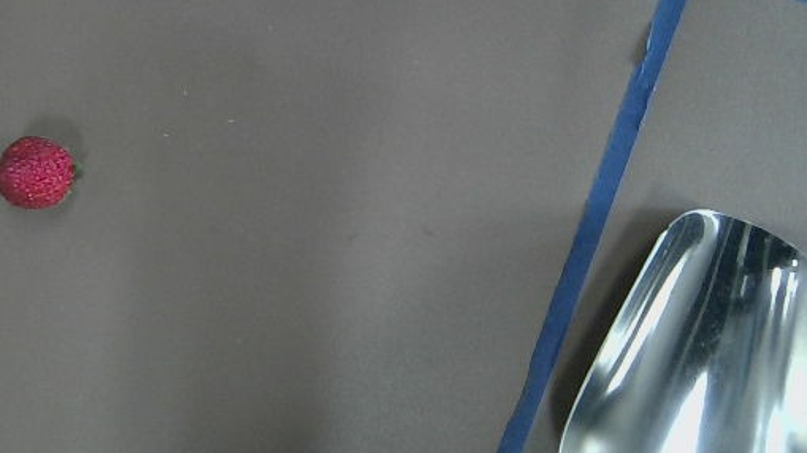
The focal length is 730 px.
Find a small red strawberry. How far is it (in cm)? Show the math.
Location: (35, 176)
Edge pixels: (1, 157), (69, 191)
Apparent size = √((69 − 1)² + (191 − 157)²) = 76 px
Actual size ≈ 3.1 cm
Distance = focal length × actual size ÷ apparent size = 730 × 3.1 ÷ 76 = 29.8 cm
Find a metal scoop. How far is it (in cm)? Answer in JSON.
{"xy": [687, 447], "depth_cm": 28.6}
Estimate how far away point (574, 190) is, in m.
0.302
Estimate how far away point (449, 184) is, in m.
0.307
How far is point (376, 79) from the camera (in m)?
0.306
